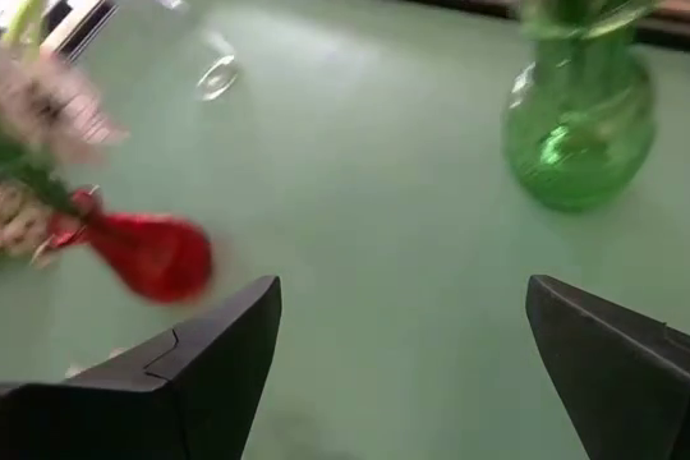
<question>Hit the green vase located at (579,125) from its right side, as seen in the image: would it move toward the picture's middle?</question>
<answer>yes</answer>
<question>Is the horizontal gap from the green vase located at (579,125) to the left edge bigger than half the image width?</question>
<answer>yes</answer>
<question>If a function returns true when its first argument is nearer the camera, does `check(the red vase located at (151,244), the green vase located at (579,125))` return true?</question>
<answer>no</answer>
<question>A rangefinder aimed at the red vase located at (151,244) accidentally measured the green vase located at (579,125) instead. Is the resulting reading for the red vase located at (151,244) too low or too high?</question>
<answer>too low</answer>
